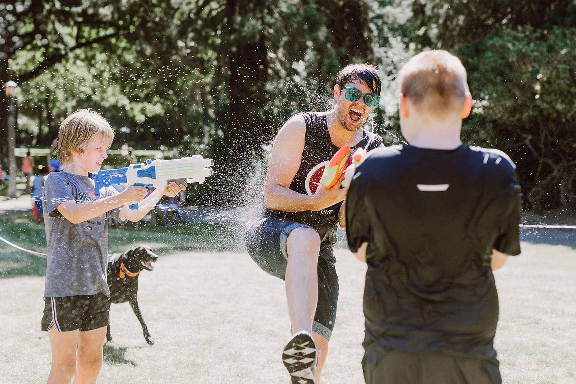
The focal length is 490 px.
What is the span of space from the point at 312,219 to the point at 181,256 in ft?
20.5

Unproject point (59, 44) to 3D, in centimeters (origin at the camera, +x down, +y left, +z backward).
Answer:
(-493, 761, -1617)

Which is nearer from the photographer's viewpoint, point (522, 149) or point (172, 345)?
point (172, 345)

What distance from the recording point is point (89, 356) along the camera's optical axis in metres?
2.59

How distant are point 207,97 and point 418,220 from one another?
12.5 metres

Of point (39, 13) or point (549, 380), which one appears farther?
point (39, 13)

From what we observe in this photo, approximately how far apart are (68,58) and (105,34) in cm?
143

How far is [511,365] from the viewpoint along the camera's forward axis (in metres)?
3.84

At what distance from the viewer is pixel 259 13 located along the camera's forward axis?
40.5 ft

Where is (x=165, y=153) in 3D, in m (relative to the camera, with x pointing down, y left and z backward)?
(-1.23, 3.91, -15.48)

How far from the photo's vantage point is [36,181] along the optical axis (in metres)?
12.4

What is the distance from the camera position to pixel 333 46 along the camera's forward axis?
1316cm

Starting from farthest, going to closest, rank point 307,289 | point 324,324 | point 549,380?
point 549,380, point 324,324, point 307,289

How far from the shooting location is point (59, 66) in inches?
682

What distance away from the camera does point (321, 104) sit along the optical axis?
1102cm

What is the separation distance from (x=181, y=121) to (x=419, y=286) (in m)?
14.6

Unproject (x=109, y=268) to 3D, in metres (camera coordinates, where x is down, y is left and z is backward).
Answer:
(0.74, 1.71, -4.65)

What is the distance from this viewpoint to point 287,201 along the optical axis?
259 centimetres

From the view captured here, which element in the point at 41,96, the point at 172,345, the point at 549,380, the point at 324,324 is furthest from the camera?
the point at 41,96

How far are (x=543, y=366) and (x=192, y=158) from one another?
3.16 metres

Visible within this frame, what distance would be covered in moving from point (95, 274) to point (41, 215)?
11.4 meters

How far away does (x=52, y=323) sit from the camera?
8.15ft
